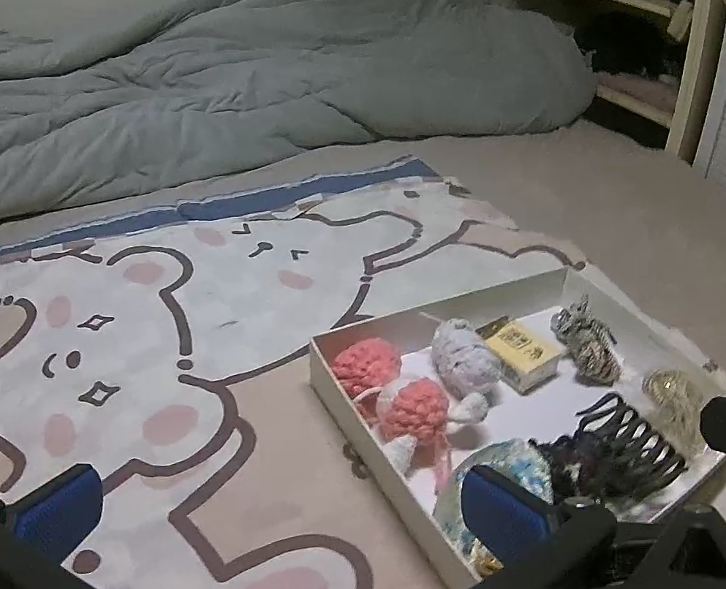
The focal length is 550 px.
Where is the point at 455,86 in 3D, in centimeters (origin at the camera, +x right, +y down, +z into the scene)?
(20.7, -44.2, 109.7)

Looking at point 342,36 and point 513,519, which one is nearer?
point 513,519

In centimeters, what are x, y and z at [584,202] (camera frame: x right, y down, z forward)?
(39.3, -16.6, 90.0)

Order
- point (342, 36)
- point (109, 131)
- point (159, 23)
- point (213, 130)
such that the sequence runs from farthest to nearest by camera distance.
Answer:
point (342, 36) > point (159, 23) > point (213, 130) > point (109, 131)

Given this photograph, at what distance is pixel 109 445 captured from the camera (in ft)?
1.25

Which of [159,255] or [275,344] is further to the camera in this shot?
[159,255]

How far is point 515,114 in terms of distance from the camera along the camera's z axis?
114.2 cm

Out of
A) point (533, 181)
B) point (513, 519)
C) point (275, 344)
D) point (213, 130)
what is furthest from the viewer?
point (533, 181)

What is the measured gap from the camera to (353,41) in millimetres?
1145

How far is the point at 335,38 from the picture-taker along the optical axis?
3.715ft

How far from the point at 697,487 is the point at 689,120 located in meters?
1.03

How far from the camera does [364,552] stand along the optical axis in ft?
1.10

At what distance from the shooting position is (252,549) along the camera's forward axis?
32.6 centimetres

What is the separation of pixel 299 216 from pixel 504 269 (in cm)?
27.3

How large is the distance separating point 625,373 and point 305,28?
975mm

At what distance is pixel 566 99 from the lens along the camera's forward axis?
121.2 centimetres

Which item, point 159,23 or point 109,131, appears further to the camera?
point 159,23

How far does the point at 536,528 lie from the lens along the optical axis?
102mm

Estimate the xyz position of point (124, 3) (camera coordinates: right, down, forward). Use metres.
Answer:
(-0.535, -0.714, 1.082)

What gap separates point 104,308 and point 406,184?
46.3 centimetres

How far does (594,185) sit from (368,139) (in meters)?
0.44

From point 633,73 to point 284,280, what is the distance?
1247 millimetres

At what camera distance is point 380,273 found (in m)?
0.62
